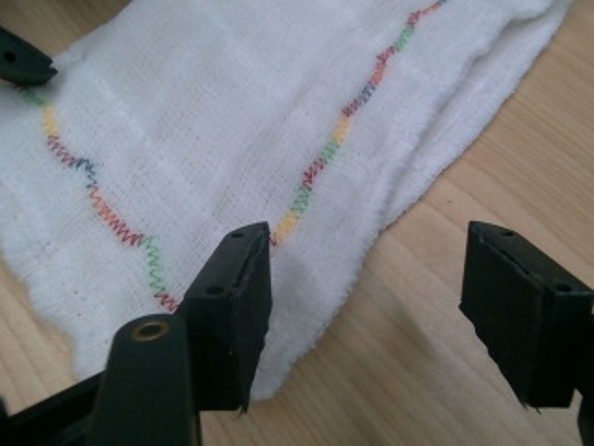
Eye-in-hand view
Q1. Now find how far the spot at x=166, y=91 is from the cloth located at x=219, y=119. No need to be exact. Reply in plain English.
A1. The distance from the cloth located at x=219, y=119 to the spot at x=166, y=91 is 23 mm.

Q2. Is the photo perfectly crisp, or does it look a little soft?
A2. It looks a little soft and grainy, though the stitching is still easy to make out.

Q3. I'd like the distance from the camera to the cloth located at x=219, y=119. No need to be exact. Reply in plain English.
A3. The cloth located at x=219, y=119 sits 143 mm from the camera.

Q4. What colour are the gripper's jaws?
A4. The gripper's jaws are black.

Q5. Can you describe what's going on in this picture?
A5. A robot gripper's two dark jaws are held open above a light wooden surface. A white, fuzzy-edged cloth with zigzag stitching in several colours lies there, partly behind the left jaw.

